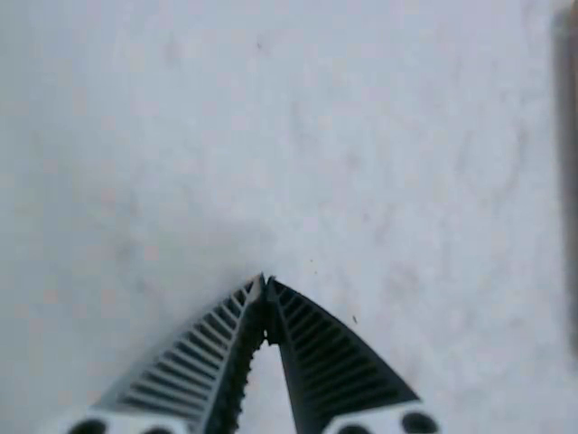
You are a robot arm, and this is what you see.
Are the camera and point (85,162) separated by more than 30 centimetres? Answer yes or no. no
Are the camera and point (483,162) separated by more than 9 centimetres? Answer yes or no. yes
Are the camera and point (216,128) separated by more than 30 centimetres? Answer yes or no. no
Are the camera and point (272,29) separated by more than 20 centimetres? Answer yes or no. no
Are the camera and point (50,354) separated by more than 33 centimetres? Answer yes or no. no
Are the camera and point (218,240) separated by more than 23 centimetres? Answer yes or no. no
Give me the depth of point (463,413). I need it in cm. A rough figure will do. 14
